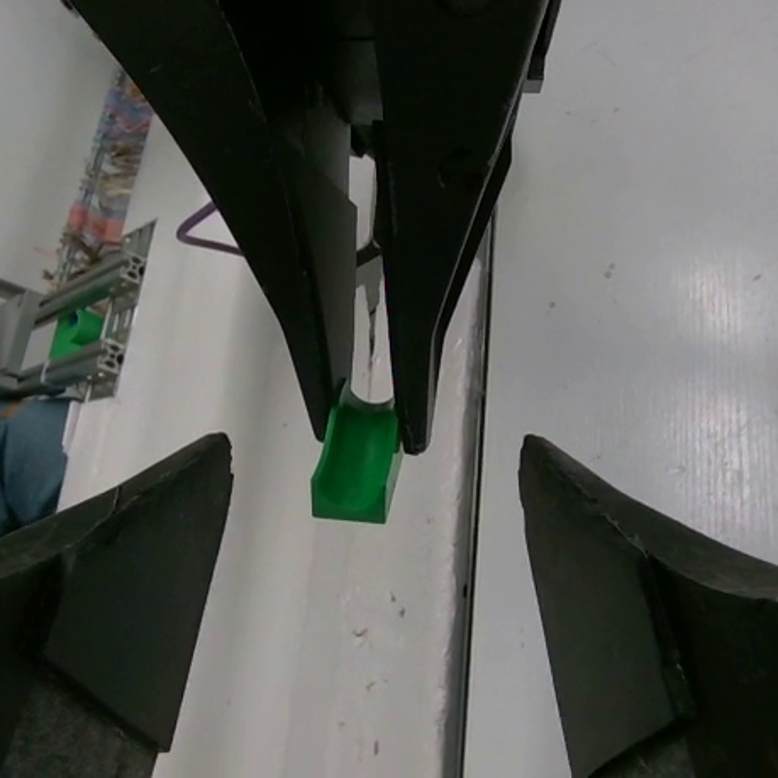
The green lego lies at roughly 5.7 inches from the camera.
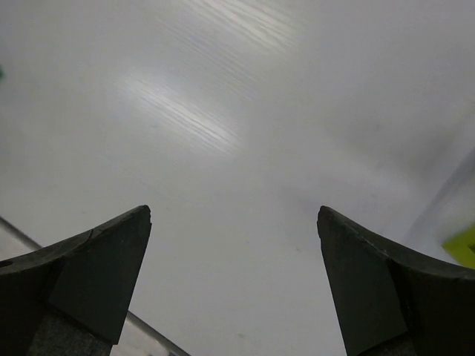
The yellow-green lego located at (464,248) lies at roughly 10.1 inches from the camera.
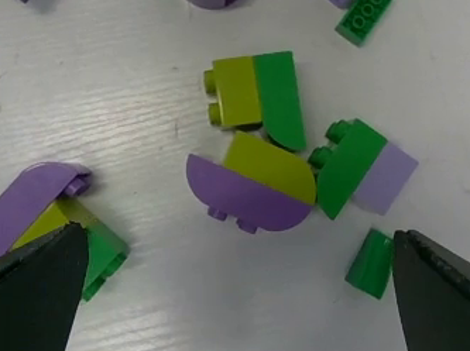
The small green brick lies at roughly 11.2 inches from the camera.
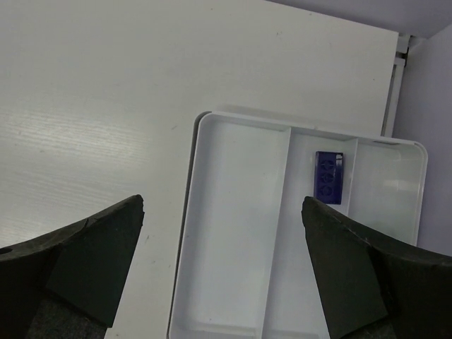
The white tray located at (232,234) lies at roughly 13.5 inches from the camera.
